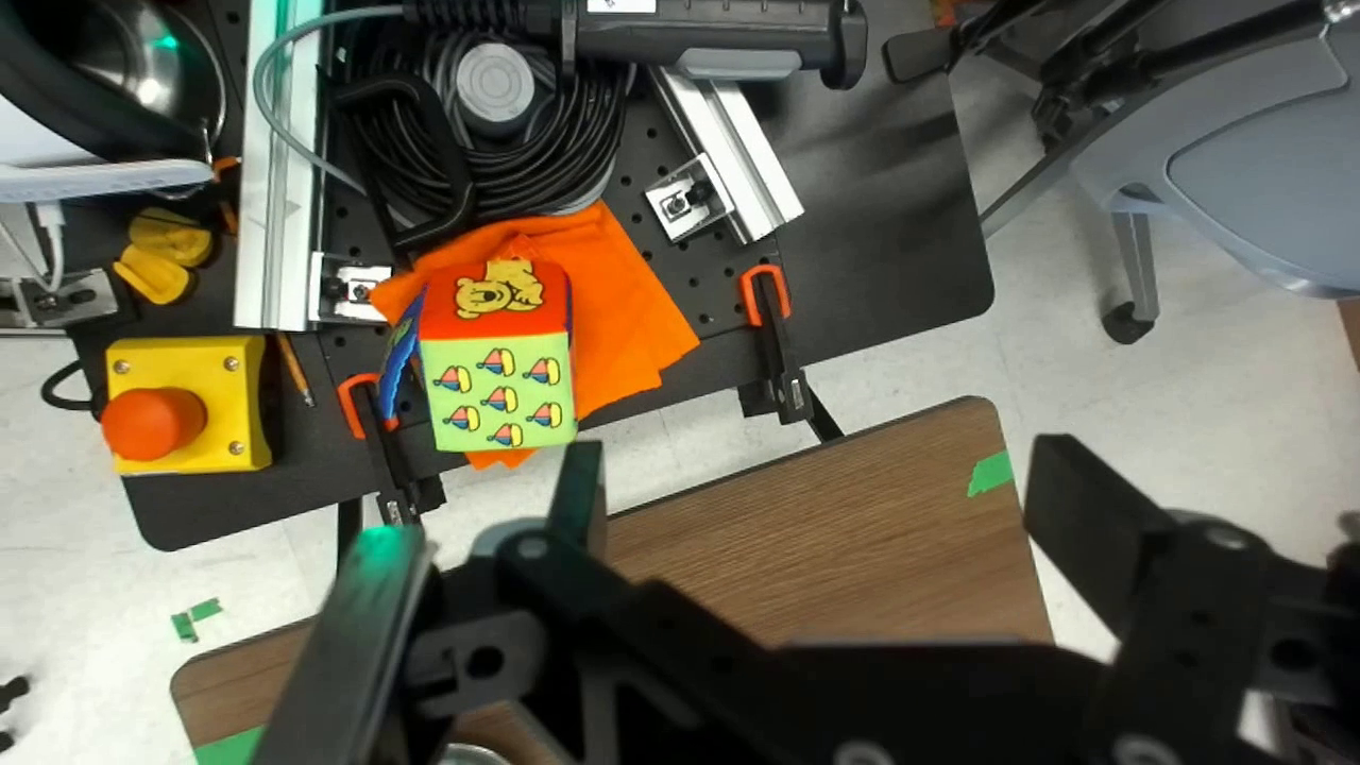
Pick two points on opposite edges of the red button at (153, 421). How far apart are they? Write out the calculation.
Actual size ≈ 4.0 cm
Opposite edges: (153, 389), (153, 460)
Size in the image = 460 − 389 = 71 px
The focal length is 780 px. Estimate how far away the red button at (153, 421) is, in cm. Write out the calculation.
Distance = focal length × actual size / size in the image = 780 × 4.0 / 71 = 43.9 cm
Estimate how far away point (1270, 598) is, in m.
0.10
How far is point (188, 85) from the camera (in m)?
0.45
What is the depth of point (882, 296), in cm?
57.1
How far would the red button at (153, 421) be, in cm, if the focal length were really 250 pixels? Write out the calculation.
Distance = focal length × actual size / size in the image = 250 × 4.0 / 71 = 14.1 cm
